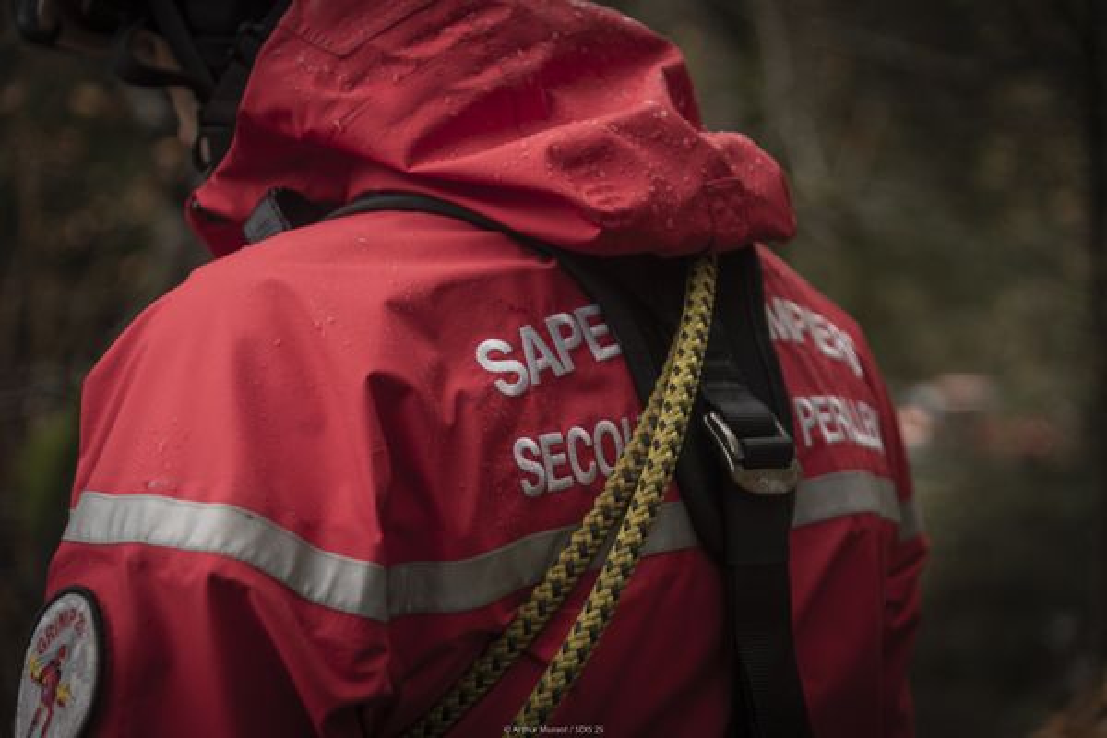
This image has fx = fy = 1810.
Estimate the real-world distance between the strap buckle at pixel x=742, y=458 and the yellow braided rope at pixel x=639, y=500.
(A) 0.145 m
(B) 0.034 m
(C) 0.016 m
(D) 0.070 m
(D) 0.070 m
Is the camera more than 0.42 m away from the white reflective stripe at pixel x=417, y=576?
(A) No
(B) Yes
(B) Yes
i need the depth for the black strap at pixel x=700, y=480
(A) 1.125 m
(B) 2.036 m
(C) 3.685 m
(A) 1.125 m
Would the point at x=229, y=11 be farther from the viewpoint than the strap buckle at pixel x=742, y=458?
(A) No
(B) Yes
(B) Yes
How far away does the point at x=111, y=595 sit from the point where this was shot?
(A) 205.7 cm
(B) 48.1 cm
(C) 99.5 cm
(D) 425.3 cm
(C) 99.5 cm
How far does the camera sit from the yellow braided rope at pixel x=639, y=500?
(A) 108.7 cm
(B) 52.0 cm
(A) 108.7 cm
